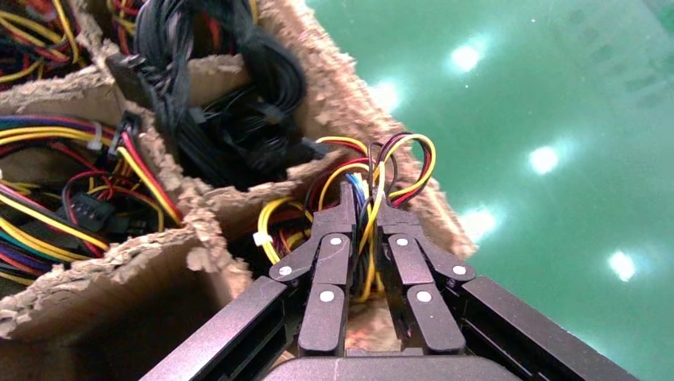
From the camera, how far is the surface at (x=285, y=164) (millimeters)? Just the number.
226
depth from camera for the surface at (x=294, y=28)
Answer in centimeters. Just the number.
19.8
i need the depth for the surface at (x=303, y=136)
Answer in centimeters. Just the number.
22.5
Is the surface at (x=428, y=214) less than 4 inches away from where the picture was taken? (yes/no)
no
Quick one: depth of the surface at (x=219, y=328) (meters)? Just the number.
0.078
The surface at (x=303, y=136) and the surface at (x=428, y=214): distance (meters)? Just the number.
0.095
